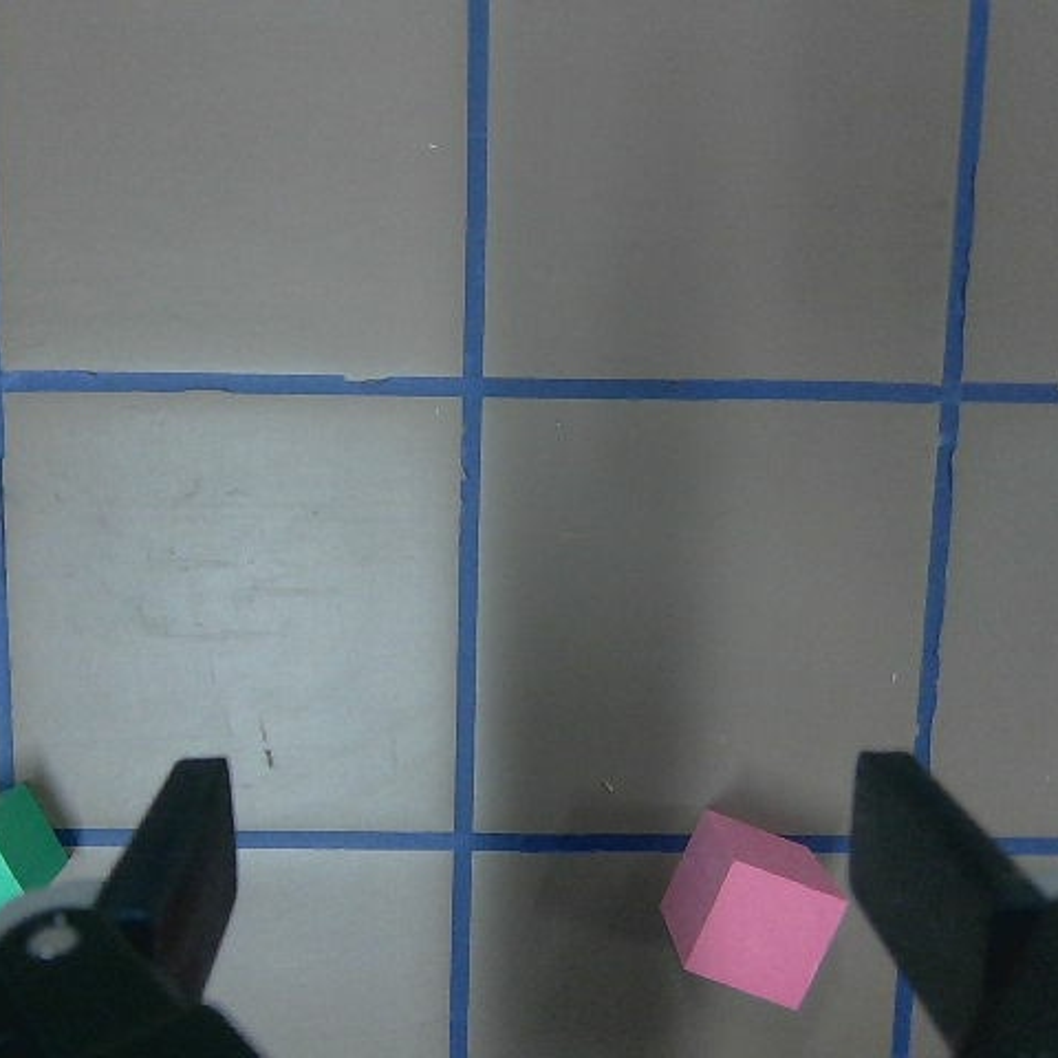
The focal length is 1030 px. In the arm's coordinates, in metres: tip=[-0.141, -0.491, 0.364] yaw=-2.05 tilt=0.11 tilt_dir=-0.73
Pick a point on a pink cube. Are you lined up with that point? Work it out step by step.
Pink cube: at (750, 904)
Going straight down, the gripper lands at: (488, 530)
Offset right in the image ≈ 0.119 m
Offset up in the image ≈ -0.172 m
Image right, in the arm's axes = (cos(yaw), sin(yaw)) = (cos(-2.05), sin(-2.05)) = (-0.461, -0.887)
Image up, in the arm's axes = (-sin(yaw), cos(yaw)) = (0.887, -0.461)
Move = offset right × image right + offset up × image up = 0.119 × (-0.461, -0.887) + (-0.172) × (0.887, -0.461) = (-0.207, -0.026) m
Goal = tip + move = (-0.141, -0.491) + (-0.207, -0.026) = (-0.348, -0.517) m
Distance to move = √((-0.207)² + (-0.026)²) = 0.209 m
Lined up (within 0.02 m)? 0.209 ≥ 0.02, so no
